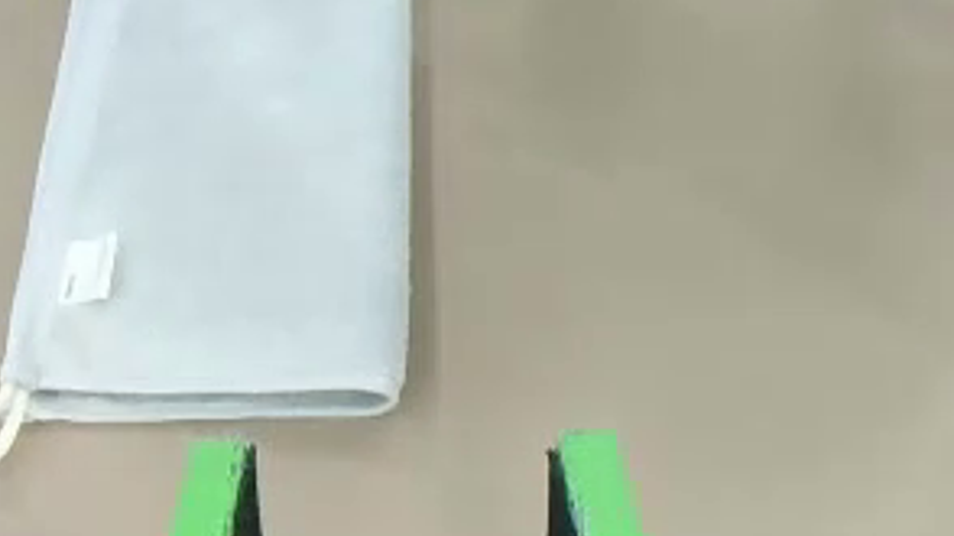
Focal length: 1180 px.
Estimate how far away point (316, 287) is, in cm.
49.1
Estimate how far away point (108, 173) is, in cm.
52.5
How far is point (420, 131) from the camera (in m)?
0.540
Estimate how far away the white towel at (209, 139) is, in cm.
55.3
